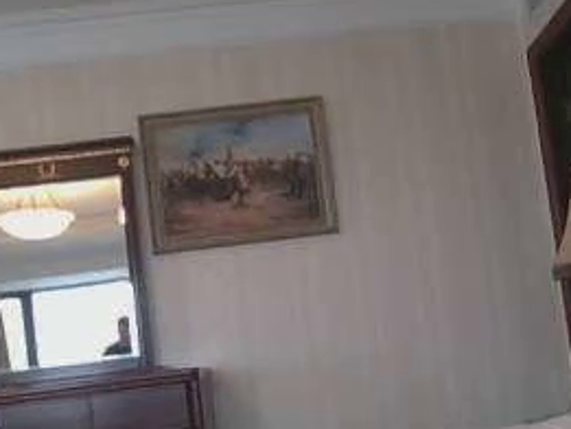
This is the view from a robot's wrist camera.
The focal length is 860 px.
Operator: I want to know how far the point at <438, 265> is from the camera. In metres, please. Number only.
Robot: 3.630
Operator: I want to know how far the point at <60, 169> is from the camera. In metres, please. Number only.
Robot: 3.638
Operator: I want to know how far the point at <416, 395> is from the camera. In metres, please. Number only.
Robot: 3.530
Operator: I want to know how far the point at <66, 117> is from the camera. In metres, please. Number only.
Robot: 3.734
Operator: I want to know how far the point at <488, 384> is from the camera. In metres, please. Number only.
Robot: 3.538
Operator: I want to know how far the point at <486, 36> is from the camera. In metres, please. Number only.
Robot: 3.809
